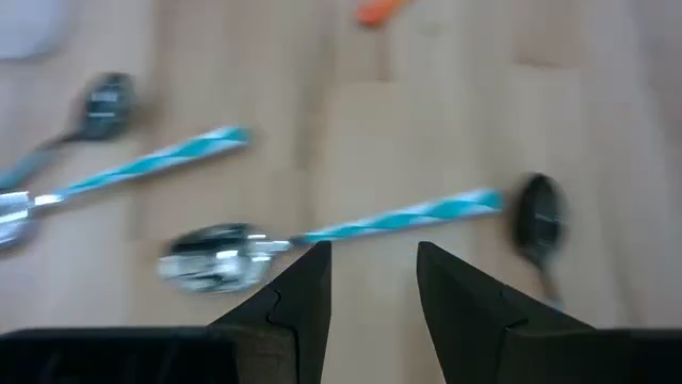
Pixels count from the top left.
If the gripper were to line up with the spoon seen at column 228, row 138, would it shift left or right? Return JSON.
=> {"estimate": "left"}
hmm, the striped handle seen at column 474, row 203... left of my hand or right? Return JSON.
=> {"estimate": "right"}
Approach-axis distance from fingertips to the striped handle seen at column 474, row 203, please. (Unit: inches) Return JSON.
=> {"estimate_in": 3.9}
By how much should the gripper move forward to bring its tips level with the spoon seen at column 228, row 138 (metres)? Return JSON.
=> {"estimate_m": 0.126}
